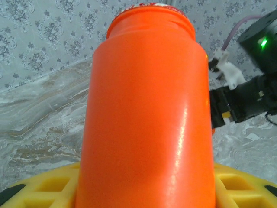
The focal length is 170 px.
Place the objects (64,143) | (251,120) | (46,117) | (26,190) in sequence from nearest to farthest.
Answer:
(26,190)
(64,143)
(46,117)
(251,120)

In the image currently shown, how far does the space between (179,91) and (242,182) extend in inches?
1.71

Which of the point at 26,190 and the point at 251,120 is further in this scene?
the point at 251,120

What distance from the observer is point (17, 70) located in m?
0.420

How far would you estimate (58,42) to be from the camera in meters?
0.459

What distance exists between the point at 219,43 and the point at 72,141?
24.35 inches

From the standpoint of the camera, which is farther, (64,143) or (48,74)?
(48,74)

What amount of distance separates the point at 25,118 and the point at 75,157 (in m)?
0.150

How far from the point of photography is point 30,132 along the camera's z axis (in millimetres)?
346

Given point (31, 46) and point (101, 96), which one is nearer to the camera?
point (101, 96)

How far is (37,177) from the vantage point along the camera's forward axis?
65 millimetres

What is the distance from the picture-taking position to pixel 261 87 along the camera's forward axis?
0.798 feet

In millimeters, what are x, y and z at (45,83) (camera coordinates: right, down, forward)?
(-249, -53, 442)

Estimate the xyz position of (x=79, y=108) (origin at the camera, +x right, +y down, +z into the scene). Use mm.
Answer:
(-145, 9, 406)

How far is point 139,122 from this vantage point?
5.3cm

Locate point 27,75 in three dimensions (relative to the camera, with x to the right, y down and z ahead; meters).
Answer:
(-0.301, -0.075, 0.446)

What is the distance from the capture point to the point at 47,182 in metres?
0.065

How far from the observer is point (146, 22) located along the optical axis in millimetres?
64

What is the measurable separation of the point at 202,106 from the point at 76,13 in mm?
500

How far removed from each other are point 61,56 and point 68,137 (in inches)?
10.33

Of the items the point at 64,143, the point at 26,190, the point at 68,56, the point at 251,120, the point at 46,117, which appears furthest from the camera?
the point at 68,56

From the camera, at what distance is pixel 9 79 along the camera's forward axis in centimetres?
41.9

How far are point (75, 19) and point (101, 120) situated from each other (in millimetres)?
493
